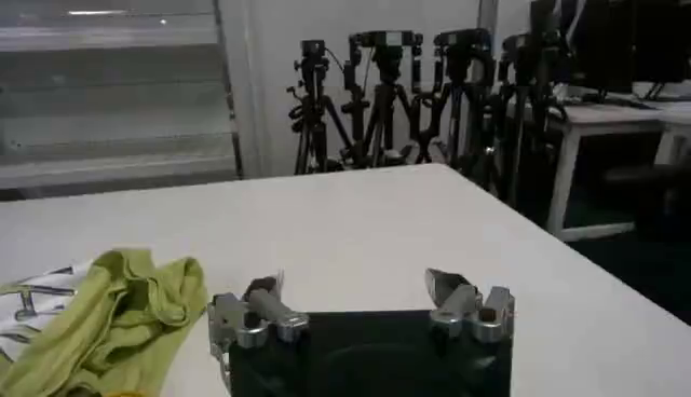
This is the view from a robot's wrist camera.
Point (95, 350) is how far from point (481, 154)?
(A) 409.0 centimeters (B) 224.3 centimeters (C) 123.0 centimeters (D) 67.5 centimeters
C
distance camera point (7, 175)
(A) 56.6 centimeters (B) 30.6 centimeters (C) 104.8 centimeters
C
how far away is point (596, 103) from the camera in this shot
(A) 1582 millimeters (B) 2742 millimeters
A
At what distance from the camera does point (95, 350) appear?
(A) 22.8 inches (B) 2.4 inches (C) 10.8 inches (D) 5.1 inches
C
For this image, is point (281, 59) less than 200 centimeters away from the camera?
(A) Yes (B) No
A
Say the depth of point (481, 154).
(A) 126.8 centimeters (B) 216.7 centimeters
A
